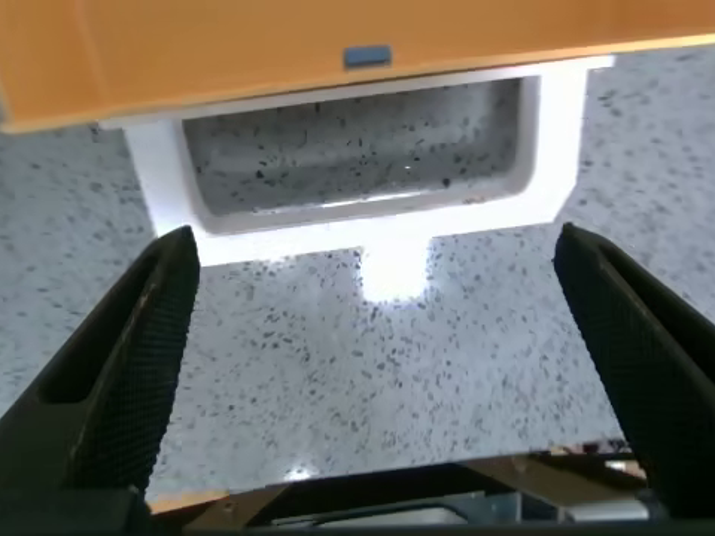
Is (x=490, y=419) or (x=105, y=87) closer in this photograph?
(x=105, y=87)

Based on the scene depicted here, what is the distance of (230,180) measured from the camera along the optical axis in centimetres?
19.2

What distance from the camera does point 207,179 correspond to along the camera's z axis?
0.624 feet

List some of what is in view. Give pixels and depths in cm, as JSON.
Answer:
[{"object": "handle", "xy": [554, 151], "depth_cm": 16.3}]

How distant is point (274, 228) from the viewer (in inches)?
6.52

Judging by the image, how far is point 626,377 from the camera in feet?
0.303

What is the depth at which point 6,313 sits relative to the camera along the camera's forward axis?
0.203m

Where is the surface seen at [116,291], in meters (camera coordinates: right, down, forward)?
(-0.046, 0.004, 0.091)

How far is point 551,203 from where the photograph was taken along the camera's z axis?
17.1 cm

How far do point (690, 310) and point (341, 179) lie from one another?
135 mm

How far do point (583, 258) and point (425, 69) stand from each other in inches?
2.34

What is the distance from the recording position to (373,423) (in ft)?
0.819

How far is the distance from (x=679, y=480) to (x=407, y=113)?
0.149 meters

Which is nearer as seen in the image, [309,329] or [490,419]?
[309,329]

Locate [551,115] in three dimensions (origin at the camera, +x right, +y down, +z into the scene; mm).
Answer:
(63, -50, 158)

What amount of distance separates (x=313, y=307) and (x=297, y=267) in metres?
0.021

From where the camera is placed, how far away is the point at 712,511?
7.1 centimetres

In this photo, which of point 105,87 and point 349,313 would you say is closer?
point 105,87
